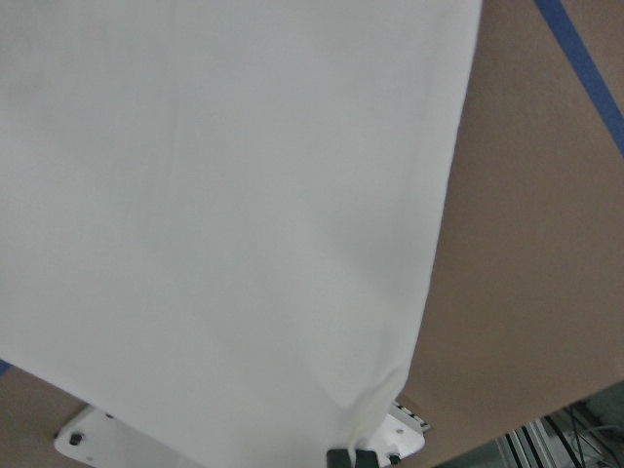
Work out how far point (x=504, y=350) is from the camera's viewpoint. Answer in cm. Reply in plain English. Relative to the camera, point (x=504, y=350) sits at a depth of 35.6 centimetres.
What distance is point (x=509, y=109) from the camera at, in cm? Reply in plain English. The estimated depth of point (x=509, y=109) from the camera is 25.3 centimetres.
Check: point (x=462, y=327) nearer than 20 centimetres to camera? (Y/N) N
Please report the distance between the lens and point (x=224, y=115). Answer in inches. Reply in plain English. From the viewpoint of this photo, point (x=224, y=115) is 9.6 inches away.
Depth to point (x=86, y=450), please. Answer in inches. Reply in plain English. From where the picture was taken, point (x=86, y=450) is about 14.5 inches away.
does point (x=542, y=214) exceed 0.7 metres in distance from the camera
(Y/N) N
